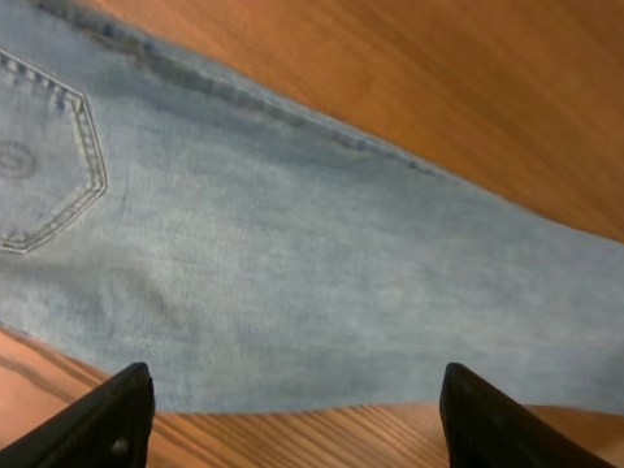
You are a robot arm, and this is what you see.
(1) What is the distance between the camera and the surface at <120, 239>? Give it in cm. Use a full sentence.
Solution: The camera sees the surface at <120, 239> at a depth of 29.2 cm.
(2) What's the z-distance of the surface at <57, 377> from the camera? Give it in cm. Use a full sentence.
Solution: The scene depth at the surface at <57, 377> is 28.1 cm.
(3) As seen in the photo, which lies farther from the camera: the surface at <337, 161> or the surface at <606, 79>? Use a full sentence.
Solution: Of the surface at <337, 161> and the surface at <606, 79>, the one sitting further away is the surface at <606, 79>.
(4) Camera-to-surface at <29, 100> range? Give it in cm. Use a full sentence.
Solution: The distance from the camera to the surface at <29, 100> is 27.4 cm.
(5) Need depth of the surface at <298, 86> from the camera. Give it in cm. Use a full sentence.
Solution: The camera's distance to the surface at <298, 86> comes out to 32.8 cm.
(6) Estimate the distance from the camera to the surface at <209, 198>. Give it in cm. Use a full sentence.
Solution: The estimated depth of the surface at <209, 198> from the camera is 30.9 cm.
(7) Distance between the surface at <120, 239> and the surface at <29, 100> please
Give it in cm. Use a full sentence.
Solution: In the real scene, the surface at <120, 239> and the surface at <29, 100> are separated by 10.9 cm, point to point.
